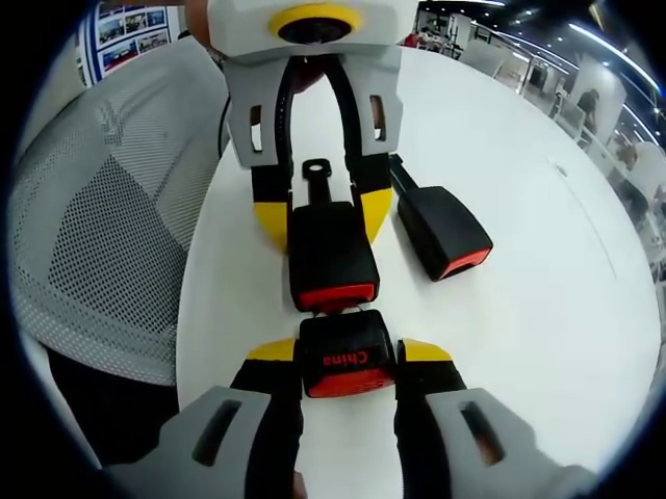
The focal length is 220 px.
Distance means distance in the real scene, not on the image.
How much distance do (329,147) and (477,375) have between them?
0.275 metres

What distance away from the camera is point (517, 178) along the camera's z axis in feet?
0.778

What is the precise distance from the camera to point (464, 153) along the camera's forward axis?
0.254 meters

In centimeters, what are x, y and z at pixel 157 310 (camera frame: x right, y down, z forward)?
(-15.0, 5.1, 13.0)

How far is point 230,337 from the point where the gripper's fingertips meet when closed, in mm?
78

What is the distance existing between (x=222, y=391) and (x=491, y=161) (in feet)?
1.225

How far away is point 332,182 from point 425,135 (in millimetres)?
171

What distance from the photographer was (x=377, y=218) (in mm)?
145

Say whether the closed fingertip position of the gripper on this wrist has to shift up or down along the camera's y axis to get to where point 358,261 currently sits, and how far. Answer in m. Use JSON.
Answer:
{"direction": "up", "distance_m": 0.054}

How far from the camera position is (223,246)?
0.549ft

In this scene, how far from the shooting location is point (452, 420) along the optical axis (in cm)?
4.3

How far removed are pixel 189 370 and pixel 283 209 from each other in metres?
0.132

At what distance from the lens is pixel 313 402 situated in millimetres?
109

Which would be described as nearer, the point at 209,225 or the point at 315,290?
the point at 315,290

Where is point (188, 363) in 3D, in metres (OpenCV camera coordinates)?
(-0.107, 0.082, 0.113)

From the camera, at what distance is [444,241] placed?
138 mm

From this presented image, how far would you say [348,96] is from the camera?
99 mm

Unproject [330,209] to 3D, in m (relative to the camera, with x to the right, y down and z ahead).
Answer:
(-0.006, -0.027, 0.153)

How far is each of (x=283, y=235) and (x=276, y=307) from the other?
0.049m

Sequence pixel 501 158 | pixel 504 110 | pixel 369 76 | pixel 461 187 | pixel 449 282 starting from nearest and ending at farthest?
pixel 369 76 < pixel 449 282 < pixel 461 187 < pixel 501 158 < pixel 504 110

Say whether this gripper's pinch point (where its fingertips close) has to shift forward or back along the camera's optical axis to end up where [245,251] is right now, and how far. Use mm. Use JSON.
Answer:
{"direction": "forward", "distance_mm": 40}

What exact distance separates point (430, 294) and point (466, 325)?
0.038 m

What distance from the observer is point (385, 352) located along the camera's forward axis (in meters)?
0.104

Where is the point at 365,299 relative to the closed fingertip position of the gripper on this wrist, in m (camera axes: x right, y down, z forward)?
(0.012, -0.030, 0.005)

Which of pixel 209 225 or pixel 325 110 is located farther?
pixel 325 110

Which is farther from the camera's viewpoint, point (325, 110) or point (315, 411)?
point (325, 110)

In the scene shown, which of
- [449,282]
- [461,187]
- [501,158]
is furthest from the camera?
[501,158]
